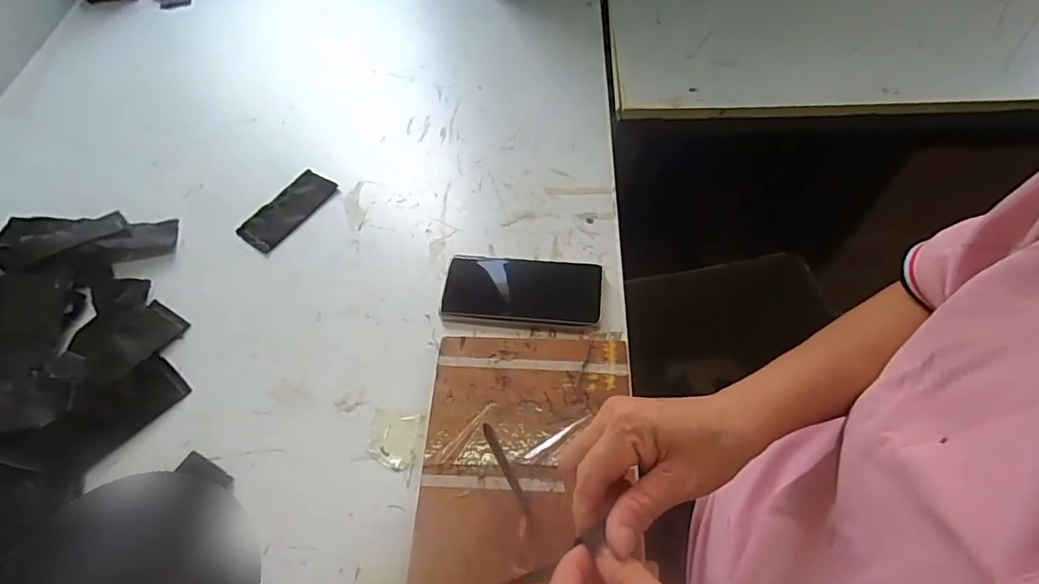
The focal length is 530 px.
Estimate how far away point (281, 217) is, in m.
0.622
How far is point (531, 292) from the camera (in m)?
0.534
